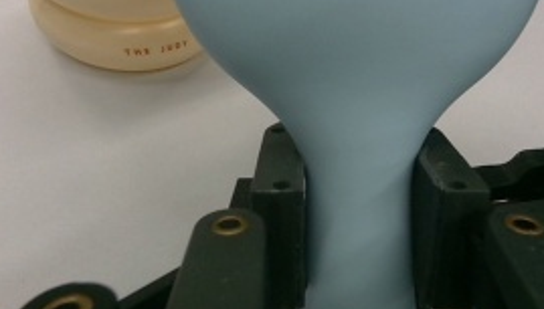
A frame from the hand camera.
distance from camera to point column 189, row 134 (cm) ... 22.7
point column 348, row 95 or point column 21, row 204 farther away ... point column 21, row 204
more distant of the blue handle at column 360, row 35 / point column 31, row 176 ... point column 31, row 176
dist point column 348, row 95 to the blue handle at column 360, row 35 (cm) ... 1.2
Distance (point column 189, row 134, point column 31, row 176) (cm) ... 7.0
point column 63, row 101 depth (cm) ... 22.9
